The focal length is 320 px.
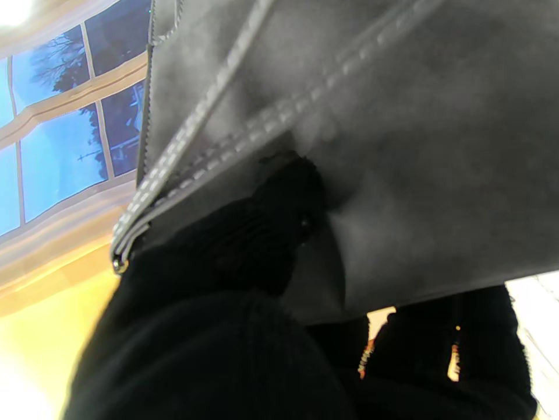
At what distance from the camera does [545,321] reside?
0.286 metres

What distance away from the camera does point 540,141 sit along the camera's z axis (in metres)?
0.090

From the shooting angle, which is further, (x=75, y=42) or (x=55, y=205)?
(x=75, y=42)

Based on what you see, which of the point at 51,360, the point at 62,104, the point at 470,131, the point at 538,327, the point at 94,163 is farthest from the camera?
the point at 62,104

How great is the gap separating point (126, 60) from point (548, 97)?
919 millimetres

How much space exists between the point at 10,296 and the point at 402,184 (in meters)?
0.755

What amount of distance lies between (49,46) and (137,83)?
0.348m

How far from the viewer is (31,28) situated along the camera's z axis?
37.50 inches

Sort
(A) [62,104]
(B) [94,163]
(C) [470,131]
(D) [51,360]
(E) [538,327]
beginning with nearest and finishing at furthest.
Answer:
1. (C) [470,131]
2. (E) [538,327]
3. (D) [51,360]
4. (B) [94,163]
5. (A) [62,104]

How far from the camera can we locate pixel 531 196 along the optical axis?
9.1cm

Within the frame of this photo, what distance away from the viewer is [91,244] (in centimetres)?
59.9

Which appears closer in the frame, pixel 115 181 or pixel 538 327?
pixel 538 327

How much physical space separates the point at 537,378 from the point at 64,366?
721 mm

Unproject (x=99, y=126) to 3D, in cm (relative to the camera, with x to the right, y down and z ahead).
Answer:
(-39.8, -18.6, 73.6)

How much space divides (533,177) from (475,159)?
17 millimetres

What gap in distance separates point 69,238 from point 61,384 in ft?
0.827

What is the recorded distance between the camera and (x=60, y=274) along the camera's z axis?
1.971 feet

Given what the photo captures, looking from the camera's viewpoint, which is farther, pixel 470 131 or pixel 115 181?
pixel 115 181

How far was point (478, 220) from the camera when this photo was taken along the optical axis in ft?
0.321

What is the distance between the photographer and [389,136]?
10.9 cm

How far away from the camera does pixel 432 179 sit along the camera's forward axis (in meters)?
0.104

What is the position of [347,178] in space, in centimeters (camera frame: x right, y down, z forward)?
(2.6, -1.2, 11.8)

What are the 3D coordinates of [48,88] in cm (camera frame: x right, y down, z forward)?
(-58.2, -30.5, 84.1)
